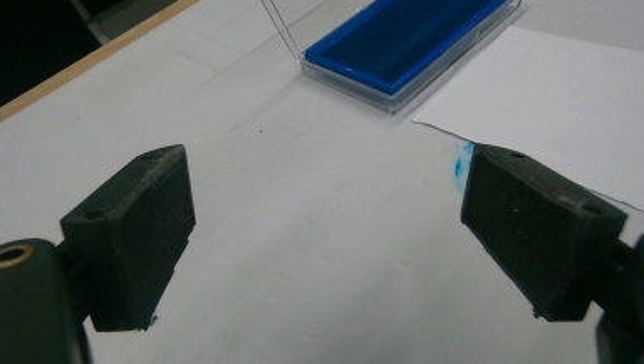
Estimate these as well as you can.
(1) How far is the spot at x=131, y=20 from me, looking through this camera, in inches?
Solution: Around 60.3 in.
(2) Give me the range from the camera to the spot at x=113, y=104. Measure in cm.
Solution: Around 31.6 cm.
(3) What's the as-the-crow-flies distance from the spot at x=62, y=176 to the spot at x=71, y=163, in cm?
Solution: Around 1.3 cm.
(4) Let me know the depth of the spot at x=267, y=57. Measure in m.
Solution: Around 0.303 m.
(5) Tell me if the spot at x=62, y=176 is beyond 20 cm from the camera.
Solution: Yes.
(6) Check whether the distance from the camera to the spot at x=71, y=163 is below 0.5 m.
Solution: Yes.
